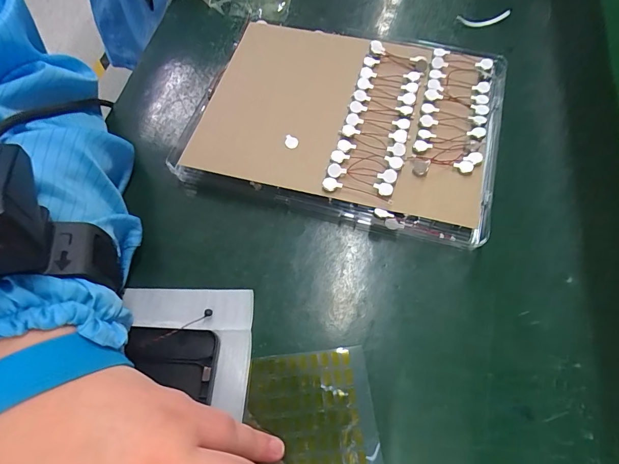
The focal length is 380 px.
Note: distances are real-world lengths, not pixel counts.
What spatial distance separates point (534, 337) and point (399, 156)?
136 mm

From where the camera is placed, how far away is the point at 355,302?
23.0 cm

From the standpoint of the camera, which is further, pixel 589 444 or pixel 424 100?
pixel 424 100

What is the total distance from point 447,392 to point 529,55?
0.265 m

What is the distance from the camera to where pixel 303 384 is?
0.688 feet

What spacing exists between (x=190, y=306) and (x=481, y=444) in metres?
0.177

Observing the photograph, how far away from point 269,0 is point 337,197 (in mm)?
242

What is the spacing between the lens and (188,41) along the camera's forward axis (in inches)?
13.87

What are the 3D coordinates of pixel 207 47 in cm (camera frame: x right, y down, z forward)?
(-9.2, -16.8, 34.4)

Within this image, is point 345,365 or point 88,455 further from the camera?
point 345,365

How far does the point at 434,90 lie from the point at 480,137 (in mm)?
52

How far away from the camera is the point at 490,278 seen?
23.3 centimetres

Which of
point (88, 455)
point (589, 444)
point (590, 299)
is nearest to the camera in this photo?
point (88, 455)

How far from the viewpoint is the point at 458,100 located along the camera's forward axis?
0.899ft

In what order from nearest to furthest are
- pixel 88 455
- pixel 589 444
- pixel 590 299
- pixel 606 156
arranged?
pixel 88 455 → pixel 589 444 → pixel 590 299 → pixel 606 156

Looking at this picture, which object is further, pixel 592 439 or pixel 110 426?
pixel 592 439

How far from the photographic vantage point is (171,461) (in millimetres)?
142

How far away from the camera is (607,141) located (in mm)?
272

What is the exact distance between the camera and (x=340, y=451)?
195mm

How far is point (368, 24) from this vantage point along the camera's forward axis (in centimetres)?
35.1

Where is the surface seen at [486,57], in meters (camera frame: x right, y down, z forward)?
(0.132, -0.130, 0.283)

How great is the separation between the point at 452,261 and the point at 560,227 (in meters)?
0.075

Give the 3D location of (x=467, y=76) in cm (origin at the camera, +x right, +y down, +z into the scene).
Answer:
(11.6, -11.5, 27.9)
